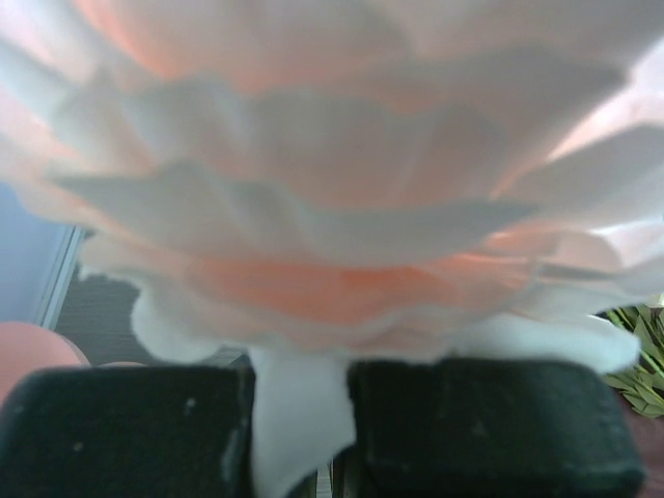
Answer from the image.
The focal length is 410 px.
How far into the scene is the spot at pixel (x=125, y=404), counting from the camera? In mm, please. 32
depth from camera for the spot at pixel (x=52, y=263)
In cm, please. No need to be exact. 58
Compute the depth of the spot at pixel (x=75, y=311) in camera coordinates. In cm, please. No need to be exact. 53
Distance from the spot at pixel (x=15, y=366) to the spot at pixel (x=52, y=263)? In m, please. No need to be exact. 0.33
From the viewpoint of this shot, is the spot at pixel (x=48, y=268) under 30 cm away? no
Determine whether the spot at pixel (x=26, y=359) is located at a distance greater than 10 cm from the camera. yes
